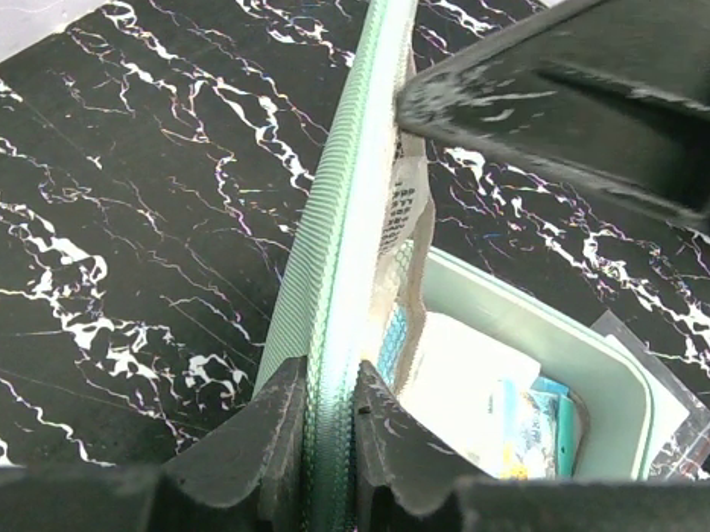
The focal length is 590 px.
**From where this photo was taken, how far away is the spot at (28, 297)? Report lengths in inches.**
16.5

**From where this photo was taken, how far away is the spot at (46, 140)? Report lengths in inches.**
18.9

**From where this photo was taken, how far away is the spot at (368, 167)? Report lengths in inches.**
5.7

